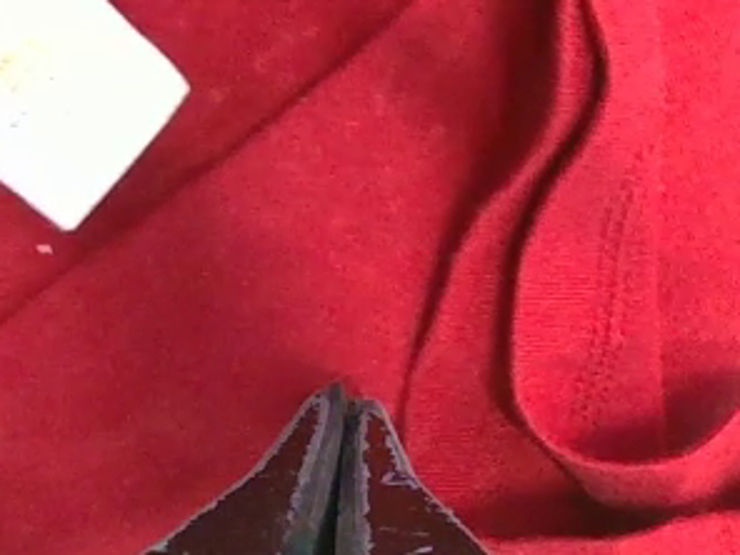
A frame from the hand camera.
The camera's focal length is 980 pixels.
Tell me the distance from the viewpoint to the surface at [641, 111].
15.7cm
distance from camera to the surface at [61, 473]?
14.7cm
Along the viewing direction, how far away is the surface at [476, 11]?
14.1cm
Measure the surface at [641, 111] to the surface at [258, 46], straight line.
6.3cm
